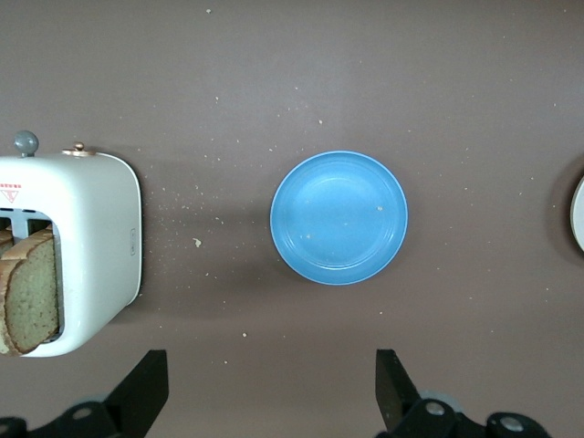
### The tan bread slice at pixel 29,314 or the blue plate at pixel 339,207 — which is the hand nearer to? Answer in a sentence.
It's the tan bread slice.

### To center the gripper's aim on the toaster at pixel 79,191, which vertical direction in the camera picture? Tell me briefly.
In the picture, up.

### how far do the fingers have to go forward to get to the toaster
Tell me briefly.
Around 21.0cm to go.

